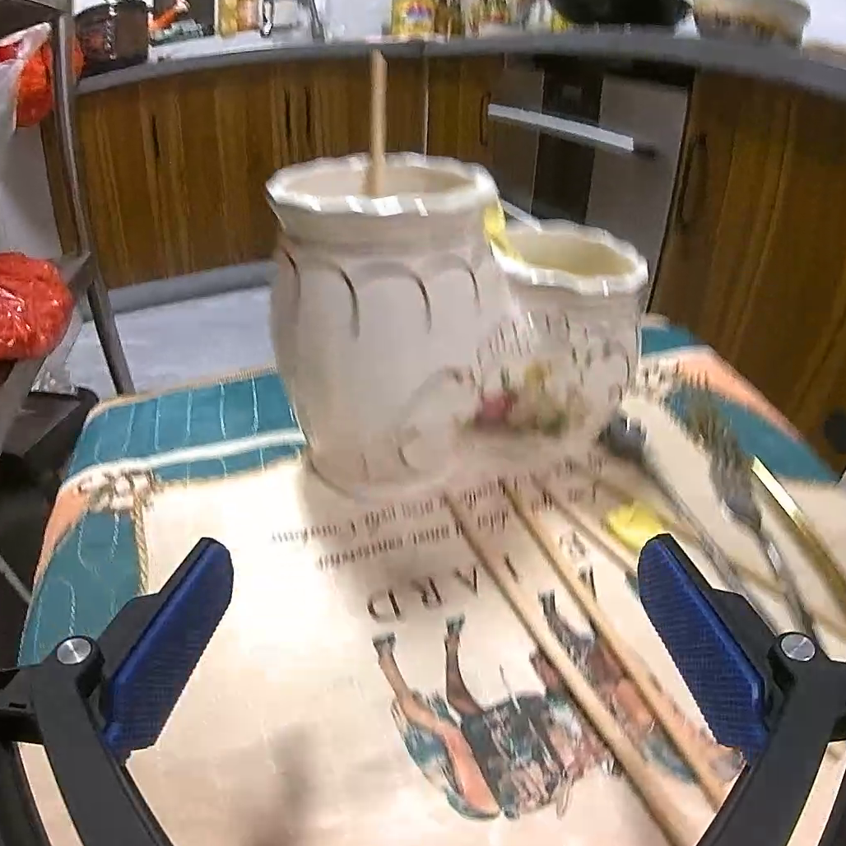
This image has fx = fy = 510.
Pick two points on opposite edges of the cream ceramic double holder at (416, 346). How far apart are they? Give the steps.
Actual size ≈ 12.3 cm
Opposite edges: (455, 160), (463, 450)
Size in the image = √((463 - 455)² + (450 - 160)²) = 290 px
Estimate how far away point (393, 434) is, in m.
0.190
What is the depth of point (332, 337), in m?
0.169
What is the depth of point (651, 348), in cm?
34.1
